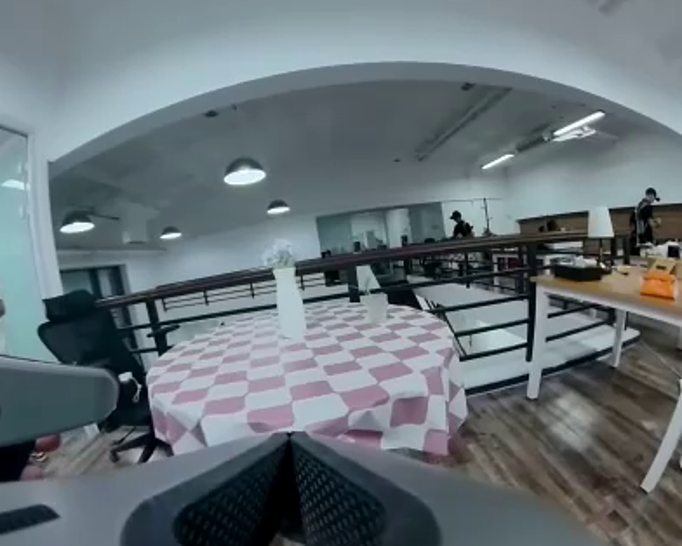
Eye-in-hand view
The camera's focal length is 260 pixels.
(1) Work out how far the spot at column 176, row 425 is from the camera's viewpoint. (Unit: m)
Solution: 0.43 metres
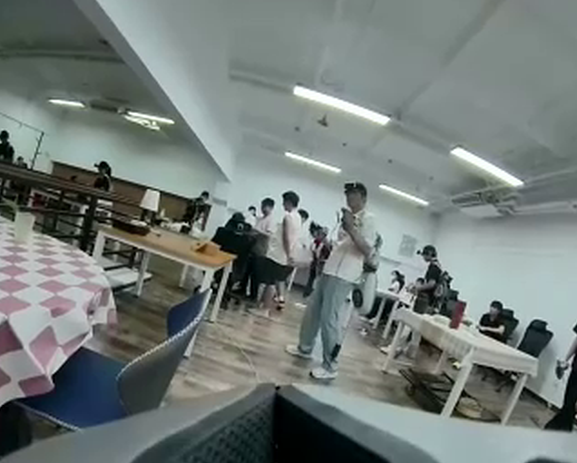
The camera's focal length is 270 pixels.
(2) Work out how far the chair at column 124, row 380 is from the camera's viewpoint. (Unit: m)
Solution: 0.47 metres
